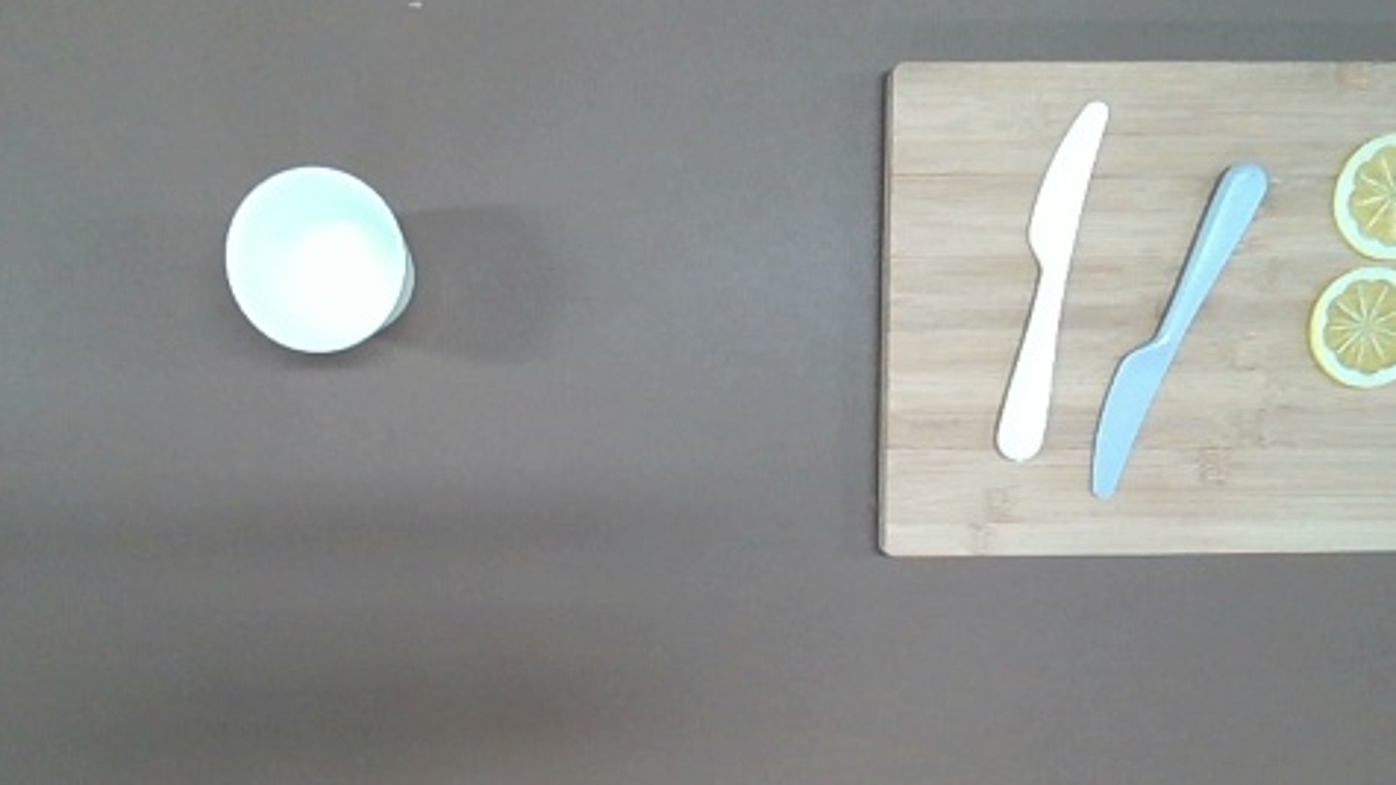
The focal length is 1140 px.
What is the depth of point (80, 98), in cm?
54.8
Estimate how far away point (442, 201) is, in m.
0.559
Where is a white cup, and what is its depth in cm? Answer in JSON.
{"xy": [318, 263], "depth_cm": 54.3}
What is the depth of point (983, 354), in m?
0.560
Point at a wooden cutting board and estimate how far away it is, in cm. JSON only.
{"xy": [1259, 454], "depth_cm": 57.3}
